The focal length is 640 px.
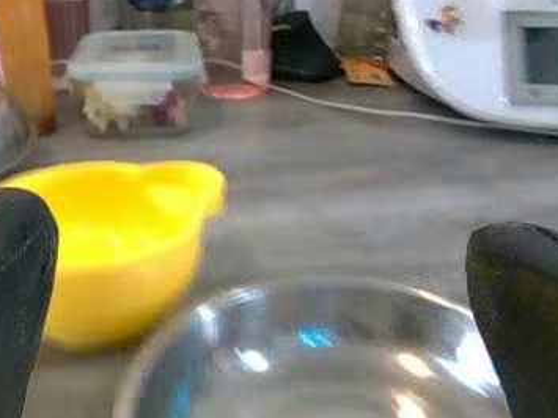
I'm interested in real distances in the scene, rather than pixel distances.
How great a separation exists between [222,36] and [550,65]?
28.5 centimetres

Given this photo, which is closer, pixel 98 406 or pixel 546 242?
pixel 546 242

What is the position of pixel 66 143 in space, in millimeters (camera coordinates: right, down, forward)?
(-169, -52, 490)

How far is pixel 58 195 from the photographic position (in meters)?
0.309

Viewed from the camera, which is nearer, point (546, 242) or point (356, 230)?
point (546, 242)

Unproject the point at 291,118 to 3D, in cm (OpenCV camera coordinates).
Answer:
(1.0, -8.0, 56.1)

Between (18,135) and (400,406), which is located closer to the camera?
(400,406)

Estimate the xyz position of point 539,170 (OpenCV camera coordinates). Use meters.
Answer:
(0.187, -0.028, 0.475)

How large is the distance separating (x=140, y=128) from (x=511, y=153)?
0.951 feet

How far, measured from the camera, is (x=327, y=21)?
2.264 feet

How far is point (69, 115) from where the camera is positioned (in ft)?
1.775

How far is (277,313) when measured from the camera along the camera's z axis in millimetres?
267

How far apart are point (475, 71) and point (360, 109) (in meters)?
0.104

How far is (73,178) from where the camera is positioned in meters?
0.312

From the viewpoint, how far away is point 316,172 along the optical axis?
1.510ft

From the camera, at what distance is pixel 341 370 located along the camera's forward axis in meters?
0.258

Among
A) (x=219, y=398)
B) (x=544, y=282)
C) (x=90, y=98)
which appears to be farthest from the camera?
(x=90, y=98)

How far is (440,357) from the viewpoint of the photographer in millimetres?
256

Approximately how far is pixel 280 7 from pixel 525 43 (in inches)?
10.57

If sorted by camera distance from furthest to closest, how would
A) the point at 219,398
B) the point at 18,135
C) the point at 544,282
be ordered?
the point at 18,135 > the point at 219,398 > the point at 544,282

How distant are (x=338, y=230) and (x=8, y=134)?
22.5 centimetres

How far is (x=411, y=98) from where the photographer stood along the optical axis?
61.7 centimetres
